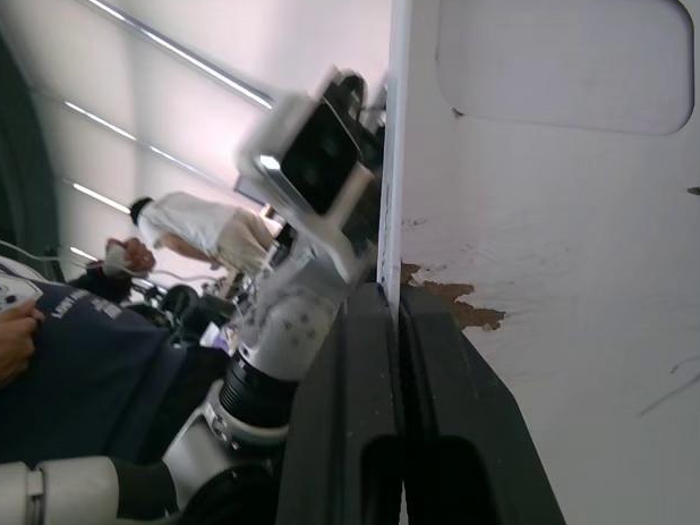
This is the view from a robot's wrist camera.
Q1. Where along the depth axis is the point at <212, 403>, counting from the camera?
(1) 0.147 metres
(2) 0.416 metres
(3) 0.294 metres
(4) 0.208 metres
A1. (3)

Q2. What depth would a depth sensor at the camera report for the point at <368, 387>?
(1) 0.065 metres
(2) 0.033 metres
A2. (1)

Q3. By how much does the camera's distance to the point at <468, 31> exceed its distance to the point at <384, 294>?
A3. 0.028 metres

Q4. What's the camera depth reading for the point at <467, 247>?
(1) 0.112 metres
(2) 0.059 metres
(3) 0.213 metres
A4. (1)

